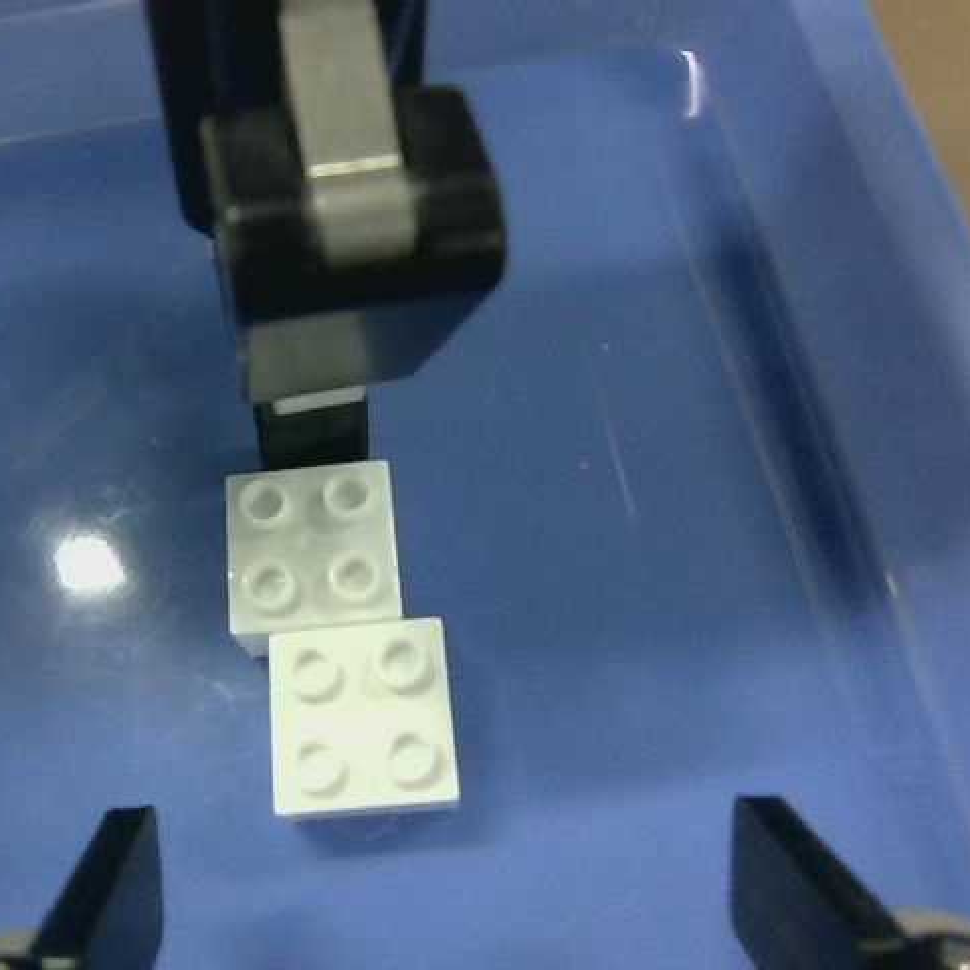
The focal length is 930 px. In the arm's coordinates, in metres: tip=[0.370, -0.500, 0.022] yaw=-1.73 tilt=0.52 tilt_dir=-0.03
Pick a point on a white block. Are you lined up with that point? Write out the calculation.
White block: at (362, 742)
Spot straight below the gripper: (442, 835)
Offset right in the image ~ -0.012 m
Offset up in the image ~ 0.014 m
Image right, in the arm's axes = (cos(yaw), sin(yaw)) = (cos(-1.73), sin(-1.73)) = (-0.159, -0.987)
Image up, in the arm's axes = (-sin(yaw), cos(yaw)) = (0.987, -0.159)
Move = offset right * image right + offset up * image up = -0.012 * (-0.159, -0.987) + 0.014 * (0.987, -0.159) = (0.016, 0.010) m
New position = tip + move = (0.370, -0.500) + (0.016, 0.010) = (0.386, -0.490) m
Distance to move = sqrt(0.016**2 + 0.010**2) = 0.019 m
Lined up (within 0.02 m)? 0.019 < 0.02, so yes
